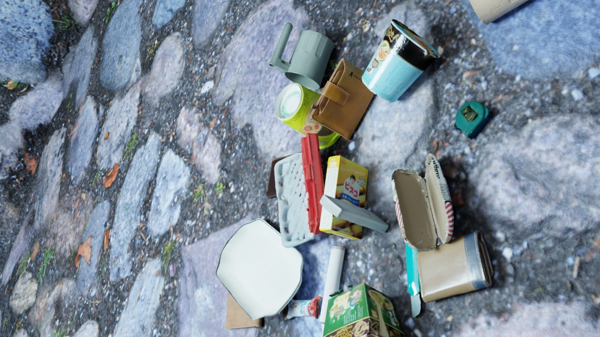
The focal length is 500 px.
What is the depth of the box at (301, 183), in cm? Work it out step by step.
Edges: (302, 137), (314, 239)
Actual size ≈ 20.4 cm
Size in the image = √((314 - 302)² + (239 - 137)²) = 103 px
Depth = focal length × actual size / size in the image = 500 × 20.4 / 103 = 99.0 cm
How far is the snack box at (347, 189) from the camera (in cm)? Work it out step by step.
Edges: (348, 159), (340, 237)
Actual size ≈ 14.3 cm
Size in the image = √((348 - 340)² + (237 - 159)²) = 78 px
Depth = focal length × actual size / size in the image = 500 × 14.3 / 78 = 91.7 cm
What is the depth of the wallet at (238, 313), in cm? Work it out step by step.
Edges: (225, 319), (262, 319)
Actual size ≈ 8.0 cm
Size in the image = 262 - 225 = 37 px
Depth = focal length × actual size / size in the image = 500 × 8.0 / 37 = 108.1 cm
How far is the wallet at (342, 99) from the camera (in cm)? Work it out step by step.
Edges: (360, 70), (327, 128)
Actual size ≈ 13.1 cm
Size in the image = √((360 - 327)² + (128 - 70)²) = 67 px
Depth = focal length × actual size / size in the image = 500 × 13.1 / 67 = 97.8 cm
